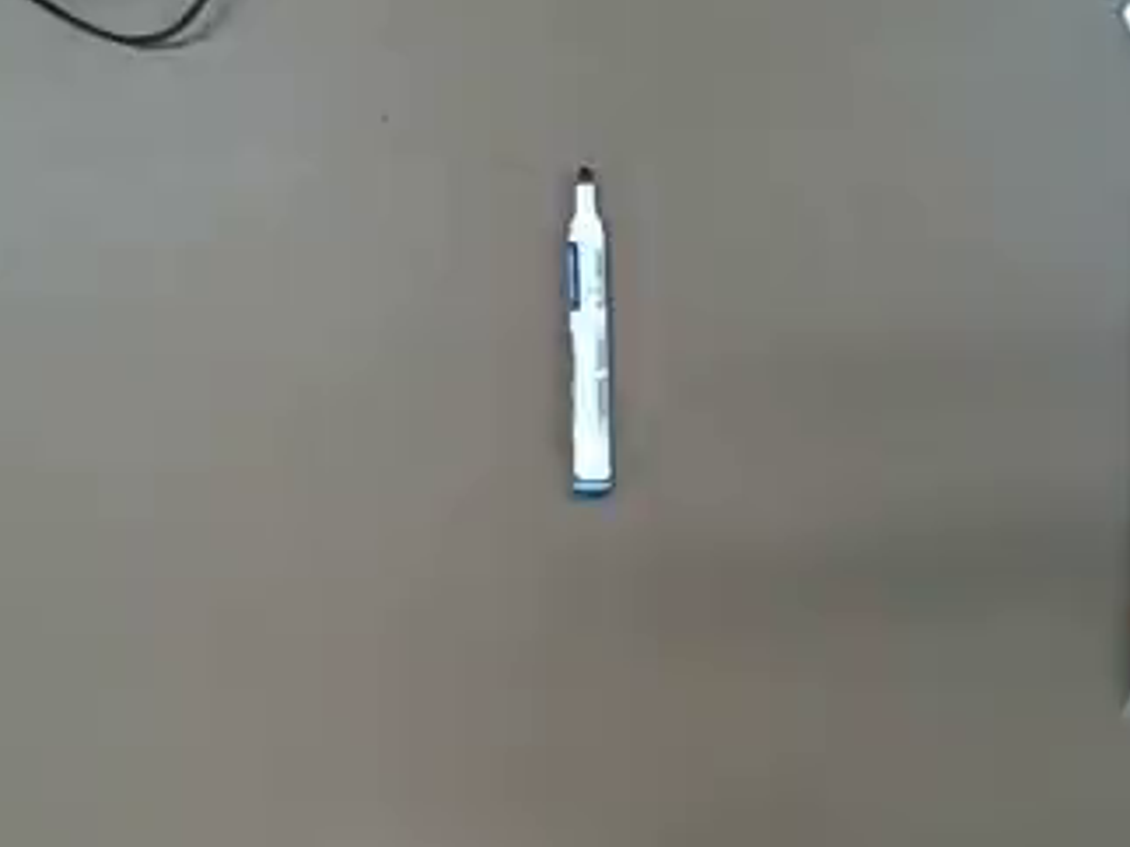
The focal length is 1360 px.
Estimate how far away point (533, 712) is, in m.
0.599
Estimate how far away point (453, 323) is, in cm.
57.4
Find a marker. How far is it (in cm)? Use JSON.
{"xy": [585, 236], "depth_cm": 55.9}
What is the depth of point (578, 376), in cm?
56.8
